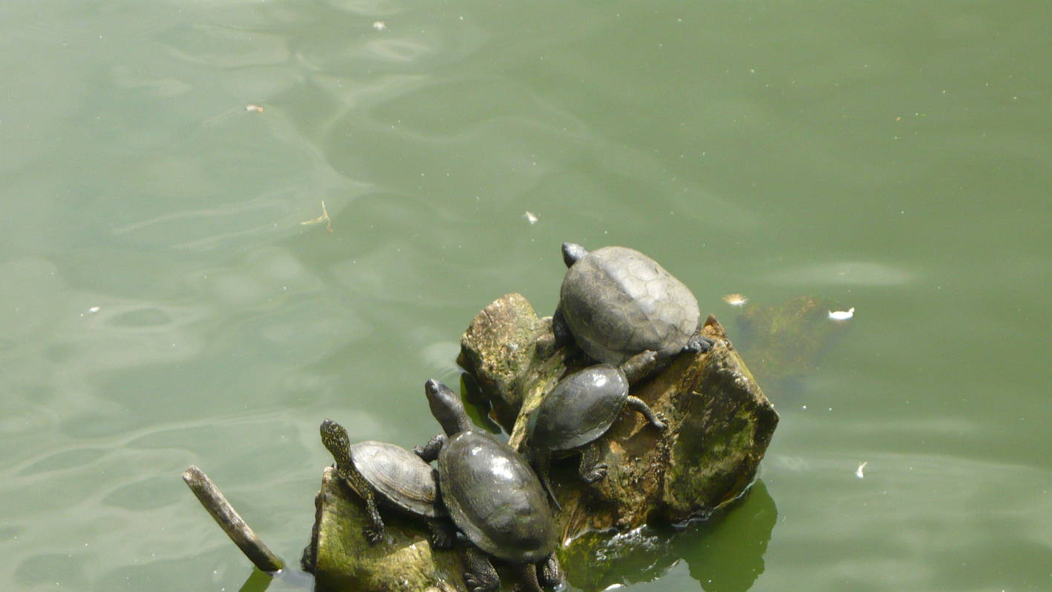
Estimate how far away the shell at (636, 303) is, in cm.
408.0
